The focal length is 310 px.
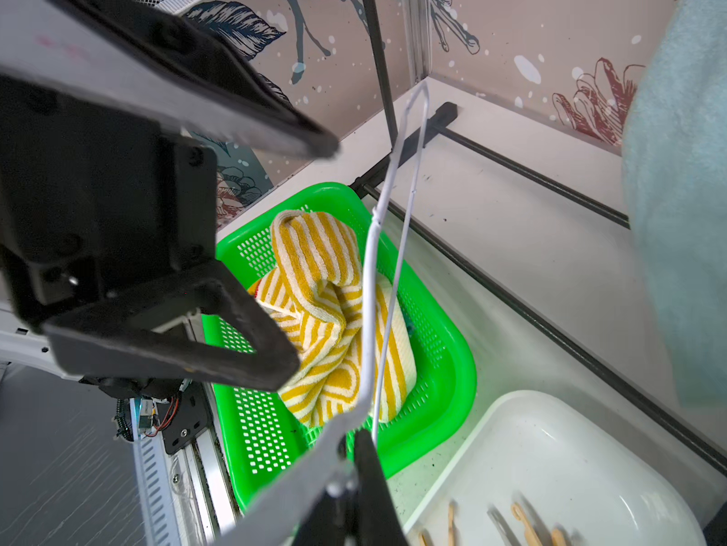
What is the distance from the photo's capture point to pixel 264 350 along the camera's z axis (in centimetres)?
10.4

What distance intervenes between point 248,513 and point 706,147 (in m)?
0.38

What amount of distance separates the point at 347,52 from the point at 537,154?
0.44 metres

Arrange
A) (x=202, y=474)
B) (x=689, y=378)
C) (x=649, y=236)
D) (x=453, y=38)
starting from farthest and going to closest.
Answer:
(x=453, y=38) → (x=202, y=474) → (x=649, y=236) → (x=689, y=378)

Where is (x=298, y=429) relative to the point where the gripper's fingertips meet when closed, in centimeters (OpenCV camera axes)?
(-8.2, 14.1, 30.3)

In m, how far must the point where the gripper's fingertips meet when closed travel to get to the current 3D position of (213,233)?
0.10

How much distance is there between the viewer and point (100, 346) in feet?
0.31

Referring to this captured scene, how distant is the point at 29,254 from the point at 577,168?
2.048ft

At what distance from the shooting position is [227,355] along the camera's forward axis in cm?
9.7

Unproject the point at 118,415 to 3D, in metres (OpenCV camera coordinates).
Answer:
(-0.385, 0.207, 0.462)

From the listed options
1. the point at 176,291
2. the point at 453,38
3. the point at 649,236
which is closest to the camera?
the point at 176,291

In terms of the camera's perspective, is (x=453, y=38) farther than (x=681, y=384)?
Yes

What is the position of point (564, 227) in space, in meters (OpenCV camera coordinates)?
(0.290, -0.062, 0.458)

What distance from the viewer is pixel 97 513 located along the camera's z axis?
0.40 m

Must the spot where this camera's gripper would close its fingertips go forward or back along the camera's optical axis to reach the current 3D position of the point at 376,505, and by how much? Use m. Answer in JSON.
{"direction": "back", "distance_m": 0.029}

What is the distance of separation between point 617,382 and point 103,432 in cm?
70.0

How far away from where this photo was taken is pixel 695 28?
0.806 feet

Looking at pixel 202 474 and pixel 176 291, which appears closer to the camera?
pixel 176 291

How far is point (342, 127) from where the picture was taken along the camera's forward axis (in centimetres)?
75.8

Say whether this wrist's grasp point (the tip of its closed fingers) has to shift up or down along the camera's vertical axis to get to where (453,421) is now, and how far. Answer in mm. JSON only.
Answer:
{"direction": "down", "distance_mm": 74}

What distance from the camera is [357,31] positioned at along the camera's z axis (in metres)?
0.65

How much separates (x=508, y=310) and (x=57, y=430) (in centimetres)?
72.3

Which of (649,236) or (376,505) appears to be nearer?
(376,505)

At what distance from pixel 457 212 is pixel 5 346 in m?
0.59

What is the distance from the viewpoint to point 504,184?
0.52 meters

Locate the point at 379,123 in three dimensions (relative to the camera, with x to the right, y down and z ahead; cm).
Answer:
(3.3, -31.3, 68.5)

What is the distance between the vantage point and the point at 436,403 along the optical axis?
36.6 cm
